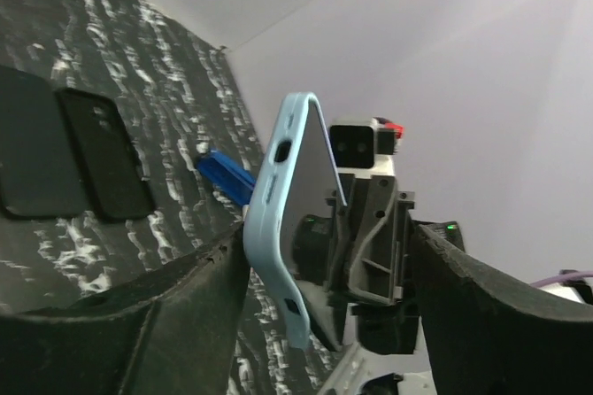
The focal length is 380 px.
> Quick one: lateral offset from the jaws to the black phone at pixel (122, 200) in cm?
left 23 centimetres
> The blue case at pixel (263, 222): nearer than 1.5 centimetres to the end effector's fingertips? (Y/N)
N
